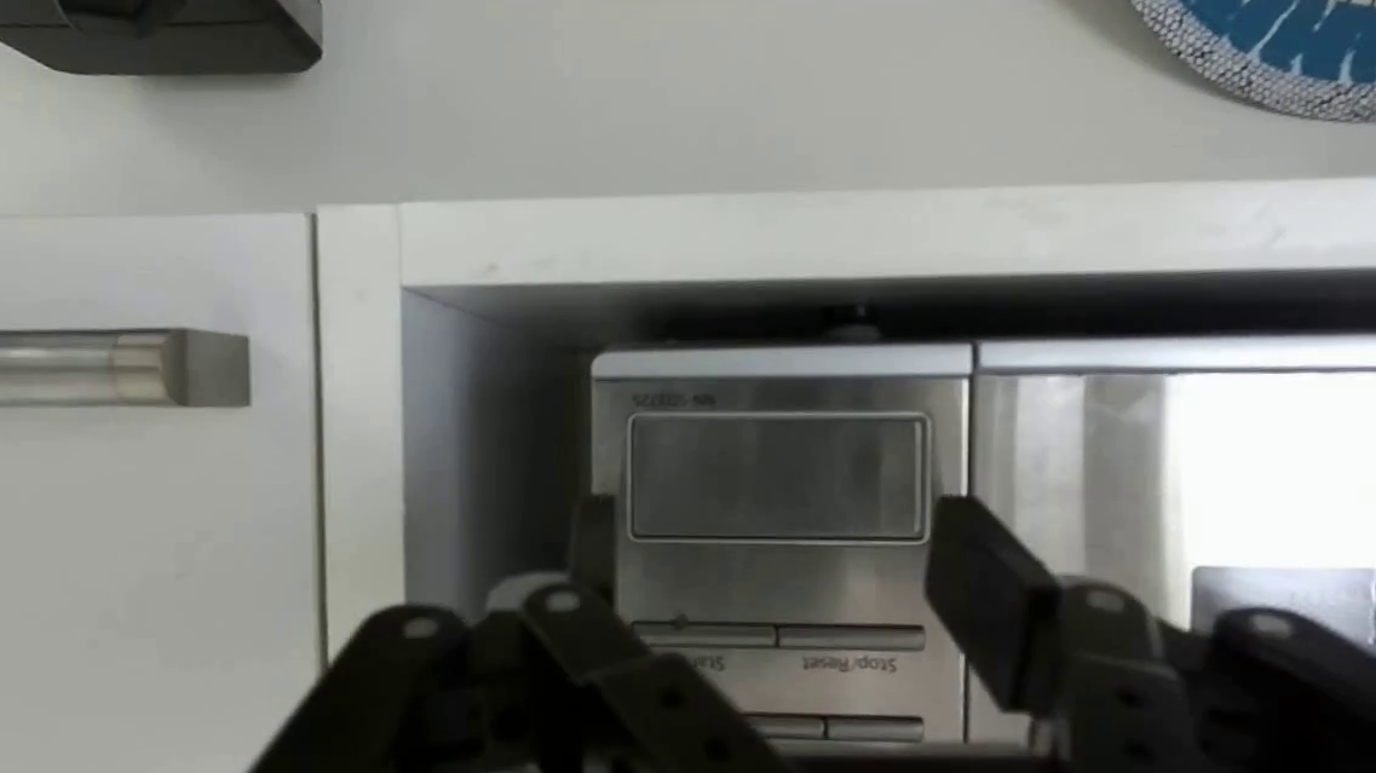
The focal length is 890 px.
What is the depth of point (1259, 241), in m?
0.19
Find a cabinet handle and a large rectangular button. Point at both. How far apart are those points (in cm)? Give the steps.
Cabinet handle: pixel (34, 369), depth ≈ 17.3 cm
Large rectangular button: pixel (777, 478), depth ≈ 20.5 cm
Offset across the image ≈ 15.2 cm
Depth offset = 20.5 - 17.3 = 3.2 cm
Total distance = √(offset across the image² + depth offset²) = √(15.2² + 3.2²) = 15.5 cm
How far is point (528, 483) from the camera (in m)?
0.39
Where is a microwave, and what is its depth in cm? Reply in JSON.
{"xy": [783, 570], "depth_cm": 20.5}
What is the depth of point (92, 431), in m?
0.21
